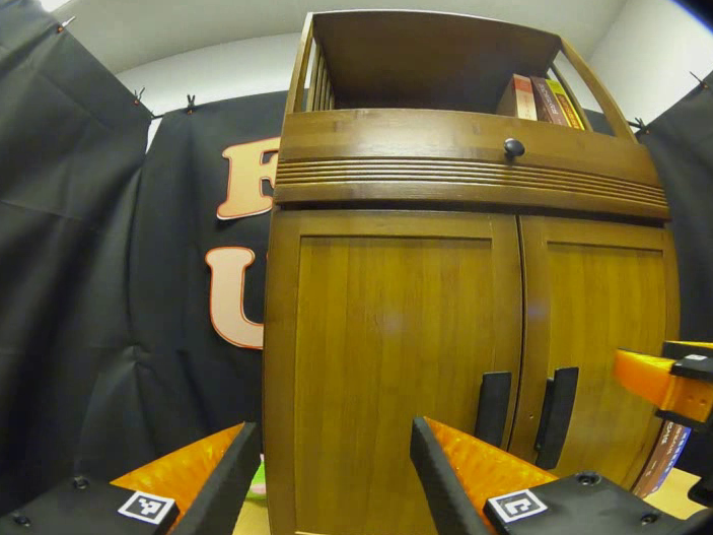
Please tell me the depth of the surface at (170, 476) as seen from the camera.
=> about 7.7 cm
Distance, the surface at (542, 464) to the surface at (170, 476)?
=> about 37.0 cm
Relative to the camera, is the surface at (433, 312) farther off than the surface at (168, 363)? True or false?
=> false
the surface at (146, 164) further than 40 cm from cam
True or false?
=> true
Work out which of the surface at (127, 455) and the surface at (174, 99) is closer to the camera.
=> the surface at (127, 455)
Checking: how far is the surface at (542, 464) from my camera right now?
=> about 25.7 cm
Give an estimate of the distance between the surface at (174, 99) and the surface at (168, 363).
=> about 123.6 cm
